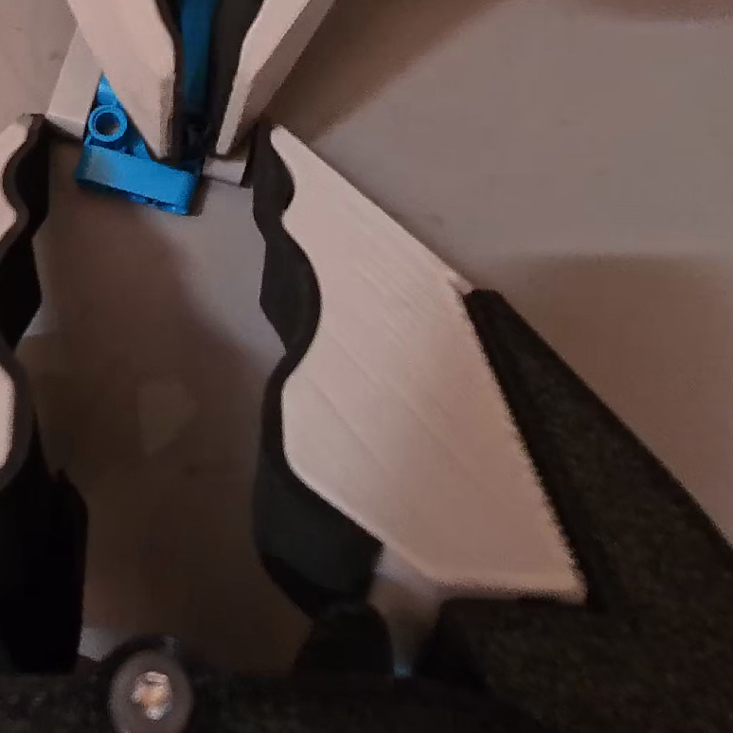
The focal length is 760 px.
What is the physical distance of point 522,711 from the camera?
0.203 ft

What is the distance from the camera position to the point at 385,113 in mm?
157

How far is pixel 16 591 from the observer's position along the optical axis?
0.133m

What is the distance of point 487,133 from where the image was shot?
0.164 meters

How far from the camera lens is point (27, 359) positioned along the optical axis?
0.135m

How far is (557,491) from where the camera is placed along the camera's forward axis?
8.1 cm

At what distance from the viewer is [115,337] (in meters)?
0.140
